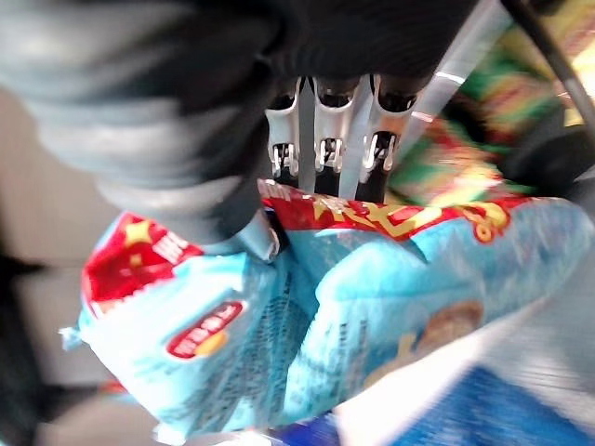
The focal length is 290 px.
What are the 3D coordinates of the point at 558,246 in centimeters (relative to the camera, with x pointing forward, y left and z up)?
(16.0, -15.0, -0.5)

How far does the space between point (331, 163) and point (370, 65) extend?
9.0 cm

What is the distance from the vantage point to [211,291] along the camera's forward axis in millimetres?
81

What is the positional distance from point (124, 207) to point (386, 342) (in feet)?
0.316

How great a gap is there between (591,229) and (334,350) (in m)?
0.182

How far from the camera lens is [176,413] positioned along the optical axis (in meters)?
0.087

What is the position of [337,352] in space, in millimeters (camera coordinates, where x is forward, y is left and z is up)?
(101, -18, -40)

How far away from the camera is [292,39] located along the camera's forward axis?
0.054 meters

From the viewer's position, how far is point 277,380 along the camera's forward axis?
105 millimetres

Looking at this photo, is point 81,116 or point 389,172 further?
point 389,172

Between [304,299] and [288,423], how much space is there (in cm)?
4.9

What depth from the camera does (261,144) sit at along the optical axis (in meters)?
0.066

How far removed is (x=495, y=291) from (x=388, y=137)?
8.8 centimetres

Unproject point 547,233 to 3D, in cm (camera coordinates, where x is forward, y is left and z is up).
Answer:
(15.5, -13.9, 0.2)

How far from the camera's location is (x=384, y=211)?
4.80 inches

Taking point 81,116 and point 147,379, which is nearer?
point 81,116

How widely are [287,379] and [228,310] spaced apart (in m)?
0.043

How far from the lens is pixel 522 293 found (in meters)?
0.150

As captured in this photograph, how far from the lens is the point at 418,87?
10.5 cm

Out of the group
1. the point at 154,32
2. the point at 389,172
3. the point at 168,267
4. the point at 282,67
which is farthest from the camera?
the point at 389,172

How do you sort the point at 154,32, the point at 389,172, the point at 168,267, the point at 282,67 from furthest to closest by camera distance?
the point at 389,172, the point at 168,267, the point at 282,67, the point at 154,32

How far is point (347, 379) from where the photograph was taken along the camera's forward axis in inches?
4.15
